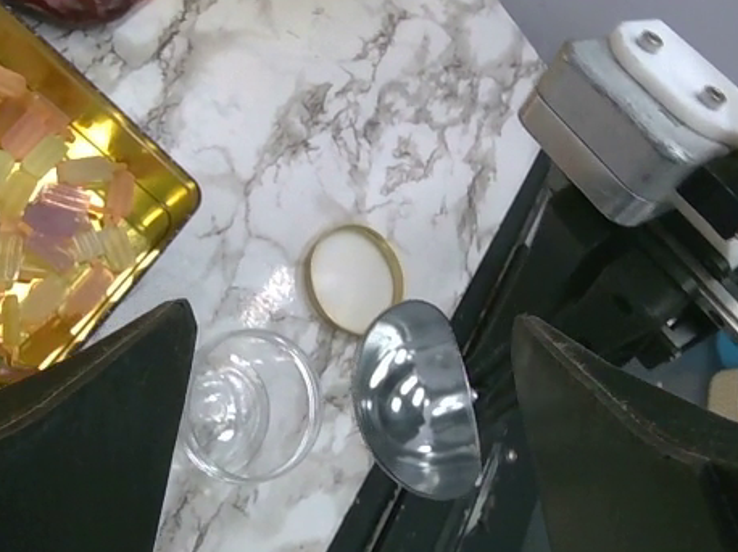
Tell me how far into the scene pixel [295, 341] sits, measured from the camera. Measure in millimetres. Pixel [295, 341] sits about 438 millimetres away.
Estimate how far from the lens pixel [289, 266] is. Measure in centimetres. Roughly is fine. Looks like 45 centimetres.
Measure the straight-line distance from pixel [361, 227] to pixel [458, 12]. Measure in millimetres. 302 millimetres or so.
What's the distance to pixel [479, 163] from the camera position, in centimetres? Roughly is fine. The depth is 61 centimetres.
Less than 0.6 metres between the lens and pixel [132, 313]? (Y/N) Y.
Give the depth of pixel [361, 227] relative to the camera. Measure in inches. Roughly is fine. The camera is 19 inches from pixel [361, 227].
